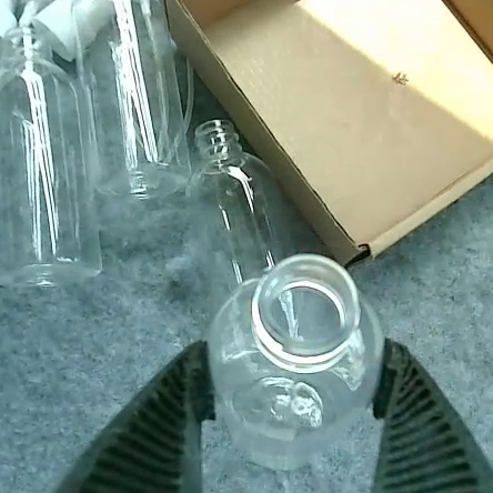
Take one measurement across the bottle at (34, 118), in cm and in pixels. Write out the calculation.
Physical size ≈ 12.2 cm
Opposite edges: (28, 26), (45, 285)
Size in pixels = √((45 − 28)² + (285 − 26)²) = 260 px
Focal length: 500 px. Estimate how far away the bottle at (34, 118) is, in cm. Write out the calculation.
Distance = focal length × physical size ÷ size in pixels = 500 × 12.2 ÷ 260 = 23.5 cm
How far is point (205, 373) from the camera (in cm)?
12.0
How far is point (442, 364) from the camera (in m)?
0.243
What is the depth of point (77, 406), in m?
0.215
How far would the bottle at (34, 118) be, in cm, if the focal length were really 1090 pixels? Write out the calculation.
Distance = focal length × physical size ÷ size in pixels = 1090 × 12.2 ÷ 260 = 51.1 cm
